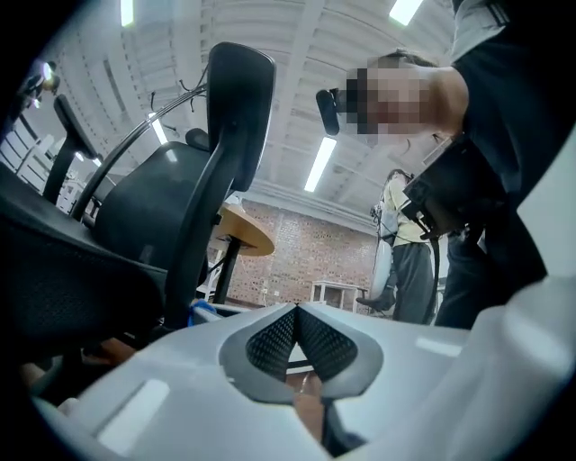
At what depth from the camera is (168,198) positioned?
0.327 metres

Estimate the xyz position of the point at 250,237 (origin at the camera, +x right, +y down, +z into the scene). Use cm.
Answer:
(-21.0, 2.6, 69.7)

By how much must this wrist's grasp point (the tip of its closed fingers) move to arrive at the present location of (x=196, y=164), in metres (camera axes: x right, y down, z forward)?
(-0.392, -0.332, 0.346)

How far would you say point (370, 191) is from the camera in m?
2.701

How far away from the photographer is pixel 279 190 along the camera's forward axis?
302.4 centimetres

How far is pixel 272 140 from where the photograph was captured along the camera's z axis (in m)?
2.223

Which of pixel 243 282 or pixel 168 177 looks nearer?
pixel 168 177

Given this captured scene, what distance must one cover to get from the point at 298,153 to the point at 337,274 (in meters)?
2.632

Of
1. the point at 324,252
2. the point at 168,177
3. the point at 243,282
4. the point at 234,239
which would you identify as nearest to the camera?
the point at 168,177

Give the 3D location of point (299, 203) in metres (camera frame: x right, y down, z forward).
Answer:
(0.217, -0.707, 3.327)

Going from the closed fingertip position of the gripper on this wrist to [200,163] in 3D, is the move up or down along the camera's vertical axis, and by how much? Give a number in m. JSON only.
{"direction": "up", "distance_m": 0.340}

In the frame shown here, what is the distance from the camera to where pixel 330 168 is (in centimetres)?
248.3

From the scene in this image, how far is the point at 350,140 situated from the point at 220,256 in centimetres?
293.7

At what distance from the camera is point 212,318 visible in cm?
16.4

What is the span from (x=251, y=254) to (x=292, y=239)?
200.1cm

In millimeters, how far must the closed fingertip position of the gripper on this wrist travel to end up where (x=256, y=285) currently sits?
2655

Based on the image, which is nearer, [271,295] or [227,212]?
[227,212]

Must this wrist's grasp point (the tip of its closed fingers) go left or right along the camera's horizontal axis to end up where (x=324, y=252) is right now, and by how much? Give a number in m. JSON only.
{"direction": "right", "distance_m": 0.759}

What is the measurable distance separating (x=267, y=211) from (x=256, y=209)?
282 millimetres

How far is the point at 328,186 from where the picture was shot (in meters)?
2.934

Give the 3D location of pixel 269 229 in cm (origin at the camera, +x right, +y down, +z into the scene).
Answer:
(-46.8, -6.9, 299.3)

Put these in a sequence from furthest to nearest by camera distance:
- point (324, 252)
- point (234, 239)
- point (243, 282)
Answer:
point (324, 252) > point (243, 282) > point (234, 239)

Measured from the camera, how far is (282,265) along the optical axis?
2.731m

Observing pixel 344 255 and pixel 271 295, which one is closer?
pixel 271 295

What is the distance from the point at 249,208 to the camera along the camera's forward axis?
311.6 centimetres

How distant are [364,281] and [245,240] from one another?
3129 millimetres

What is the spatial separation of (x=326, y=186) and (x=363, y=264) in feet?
6.813
